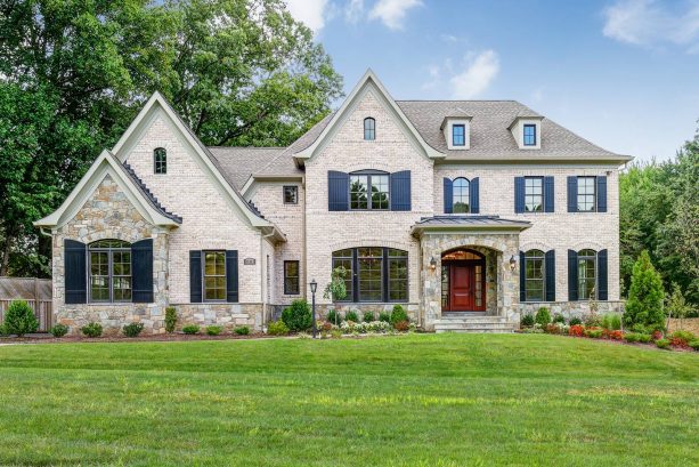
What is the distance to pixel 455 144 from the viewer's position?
24.1 m

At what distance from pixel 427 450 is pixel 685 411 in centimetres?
463

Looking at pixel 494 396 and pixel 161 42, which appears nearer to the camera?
pixel 494 396

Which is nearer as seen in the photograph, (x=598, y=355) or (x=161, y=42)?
(x=598, y=355)

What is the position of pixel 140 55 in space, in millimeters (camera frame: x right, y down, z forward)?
(-9303, -7931, 29281)

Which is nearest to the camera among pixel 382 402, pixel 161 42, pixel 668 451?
pixel 668 451

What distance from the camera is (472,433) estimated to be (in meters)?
7.16

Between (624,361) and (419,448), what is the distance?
10906 millimetres

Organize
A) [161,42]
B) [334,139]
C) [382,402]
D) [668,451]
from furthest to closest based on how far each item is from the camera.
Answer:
[161,42] > [334,139] > [382,402] > [668,451]

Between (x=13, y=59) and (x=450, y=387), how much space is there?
24.0 m

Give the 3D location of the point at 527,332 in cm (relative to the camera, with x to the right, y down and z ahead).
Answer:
(553, 308, 2041)

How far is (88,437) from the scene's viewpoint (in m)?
6.62

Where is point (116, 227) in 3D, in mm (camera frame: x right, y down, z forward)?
(-7073, -173, 19969)

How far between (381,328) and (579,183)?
9645 millimetres

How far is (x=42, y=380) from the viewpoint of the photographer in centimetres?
1059

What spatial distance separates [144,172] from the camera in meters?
21.2

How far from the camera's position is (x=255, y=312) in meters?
20.7

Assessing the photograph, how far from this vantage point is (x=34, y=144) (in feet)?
81.3

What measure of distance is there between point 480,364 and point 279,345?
4.88 meters

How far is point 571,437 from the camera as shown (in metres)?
7.06

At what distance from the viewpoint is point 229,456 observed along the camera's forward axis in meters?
5.97

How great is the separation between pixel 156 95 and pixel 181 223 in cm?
416

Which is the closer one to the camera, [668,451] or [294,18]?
[668,451]
